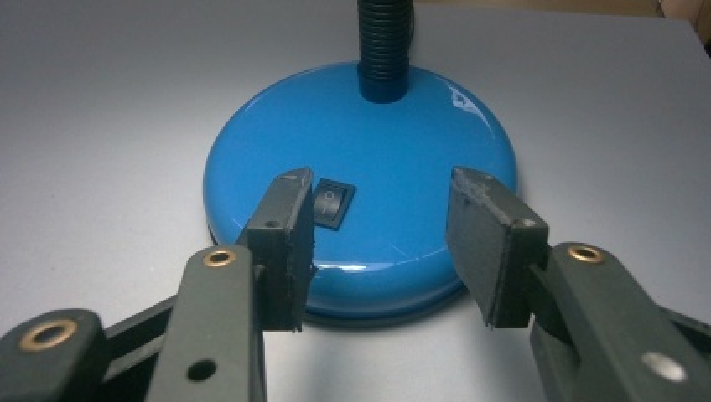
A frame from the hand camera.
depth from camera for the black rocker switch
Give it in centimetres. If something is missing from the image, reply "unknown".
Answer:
Roughly 14.0cm from the viewpoint.
